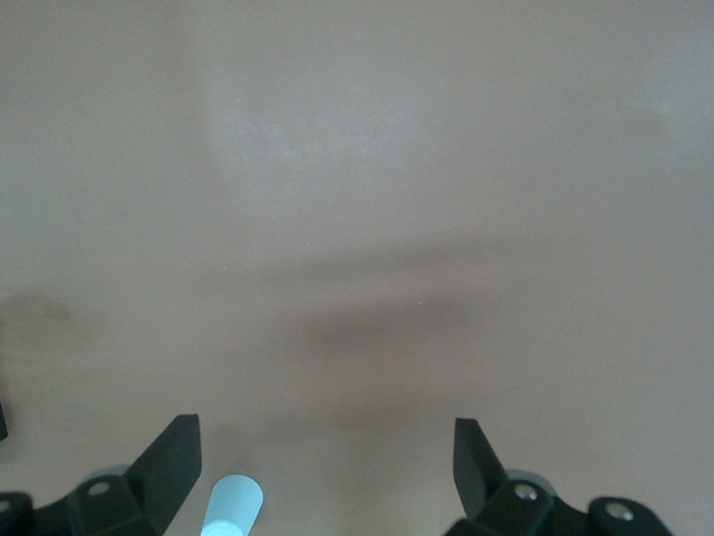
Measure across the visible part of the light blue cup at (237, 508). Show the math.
True span ≈ 7.0 cm
Edge pixels: (209, 502), (258, 514)
Span in pixels = √((258 - 209)² + (514 - 502)²) = 50 px
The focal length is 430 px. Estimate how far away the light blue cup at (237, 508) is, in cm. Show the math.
Depth = focal length · true span / span in pixels = 430 · 7.0 / 50 = 60.2 cm
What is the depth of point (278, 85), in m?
0.53
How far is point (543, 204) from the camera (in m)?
0.57
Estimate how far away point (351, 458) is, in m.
0.63
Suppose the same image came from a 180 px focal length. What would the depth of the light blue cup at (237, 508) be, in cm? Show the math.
Depth = focal length · true span / span in pixels = 180 · 7.0 / 50 = 25.2 cm
